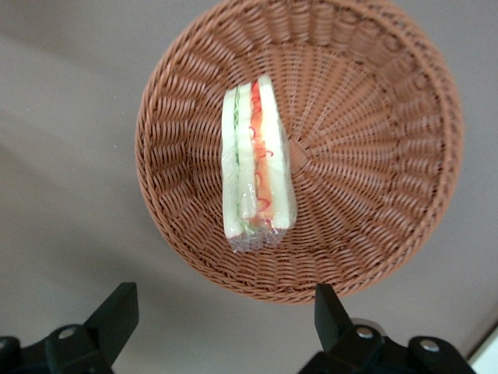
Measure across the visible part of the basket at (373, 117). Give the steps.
Actual size ≈ 29.0 cm
Edge pixels: (135, 151), (461, 151)
Size in pixels = 461 − 135 = 326 px
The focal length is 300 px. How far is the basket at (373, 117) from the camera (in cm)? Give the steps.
Distance = focal length × actual size ÷ size in pixels = 300 × 29.0 ÷ 326 = 26.7 cm
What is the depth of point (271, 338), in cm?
38.8
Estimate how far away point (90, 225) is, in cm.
36.7
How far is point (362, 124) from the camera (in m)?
0.29
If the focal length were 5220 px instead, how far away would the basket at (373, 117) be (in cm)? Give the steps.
Distance = focal length × actual size ÷ size in pixels = 5220 × 29.0 ÷ 326 = 464.4 cm
